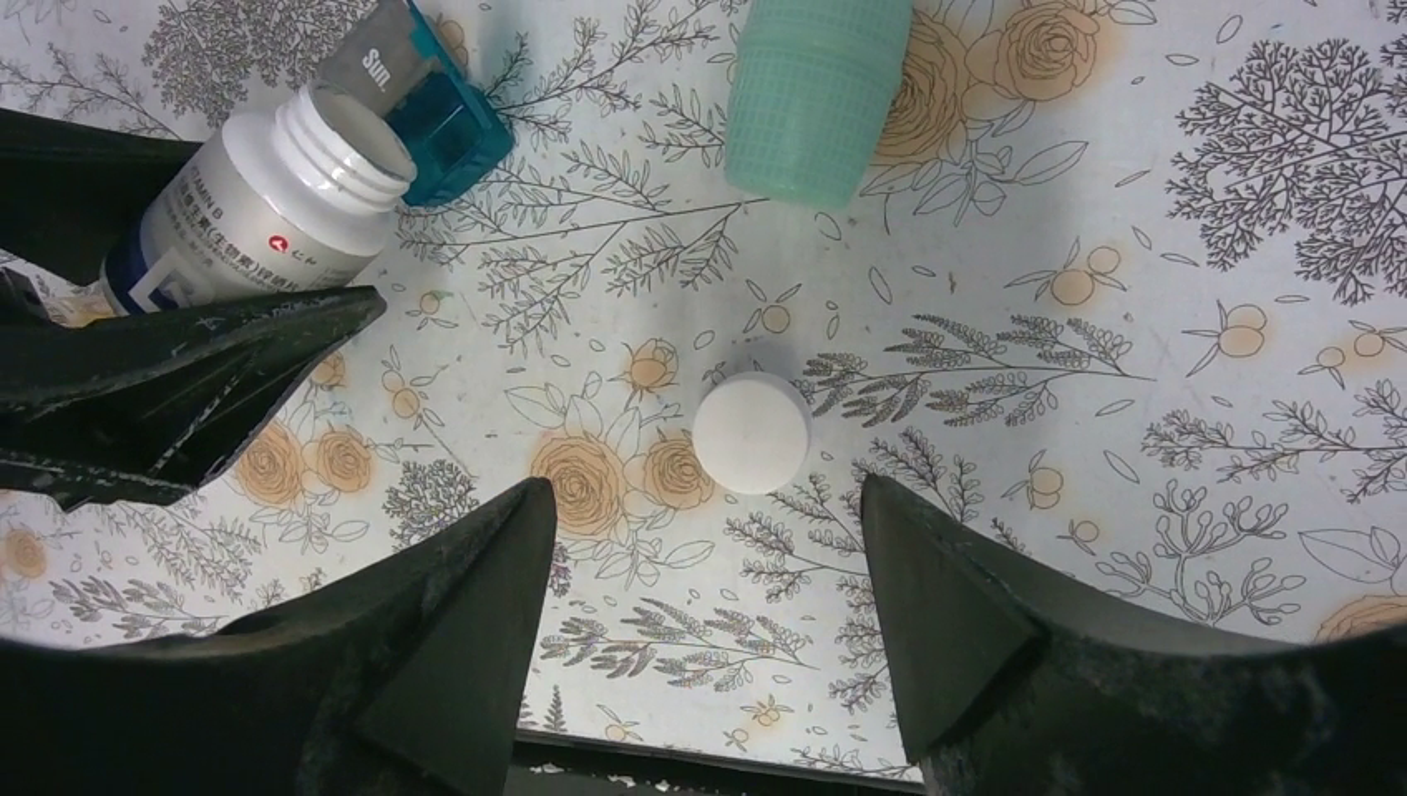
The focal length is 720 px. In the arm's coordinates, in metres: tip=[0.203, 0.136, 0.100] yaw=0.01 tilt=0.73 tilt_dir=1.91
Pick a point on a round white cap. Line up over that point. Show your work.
Round white cap: at (754, 415)
Spot straight below the gripper: (783, 413)
Error right in the image ≈ -0.009 m
Error up in the image ≈ -0.001 m
Image right, in the arm's axes = (cos(yaw), sin(yaw)) = (cos(0.01), sin(0.01)) = (1.000, 0.010)
Image up, in the arm's axes = (-sin(yaw), cos(yaw)) = (-0.010, 1.000)
Move = error right × image right + error up × image up = -0.009 × (1.000, 0.010) + (-0.001) × (-0.010, 1.000) = (-0.009, -0.001) m
Goal = tip + move = (0.203, 0.136) + (-0.009, -0.001) = (0.194, 0.135) m
Distance to move = √((-0.009)² + (-0.001)²) = 0.009 m
Lined up already (within 0.02 m)? 0.009 < 0.02, so yes
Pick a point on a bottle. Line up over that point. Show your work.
Bottle: at (271, 219)
Spot straight below the gripper: (783, 413)
Error right in the image ≈ -0.125 m
Error up in the image ≈ 0.059 m
Image right, in the arm's axes = (cos(yaw), sin(yaw)) = (cos(0.01), sin(0.01)) = (1.000, 0.010)
Image up, in the arm's axes = (-sin(yaw), cos(yaw)) = (-0.010, 1.000)
Move = error right × image right + error up × image up = -0.125 × (1.000, 0.010) + 0.059 × (-0.010, 1.000) = (-0.126, 0.058) m
Goal = tip + move = (0.203, 0.136) + (-0.126, 0.058) = (0.077, 0.194) m
Distance to move = √((-0.126)² + 0.058²) = 0.139 m
Lined up already (within 0.02 m)? 0.139 ≥ 0.02, so no
